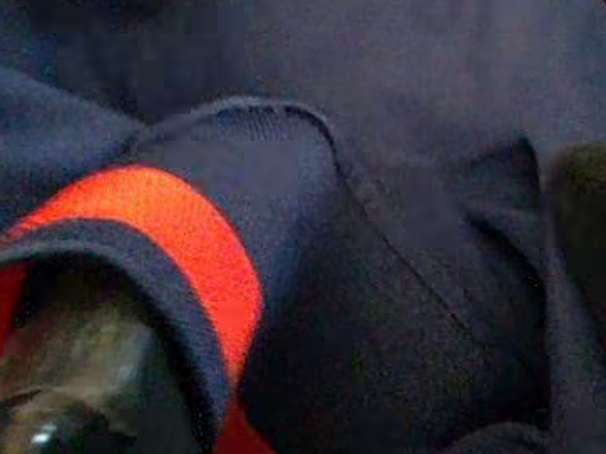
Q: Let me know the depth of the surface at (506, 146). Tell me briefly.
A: The range from the camera to the surface at (506, 146) is 5.0 inches.
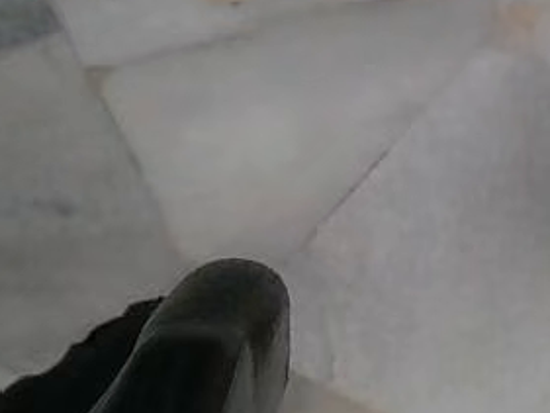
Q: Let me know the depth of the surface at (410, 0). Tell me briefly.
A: The range from the camera to the surface at (410, 0) is 23.6 inches.
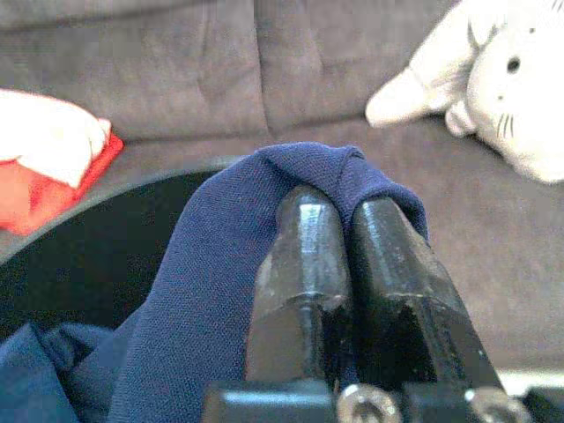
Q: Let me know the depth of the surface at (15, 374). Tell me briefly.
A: The range from the camera to the surface at (15, 374) is 6.9 inches.
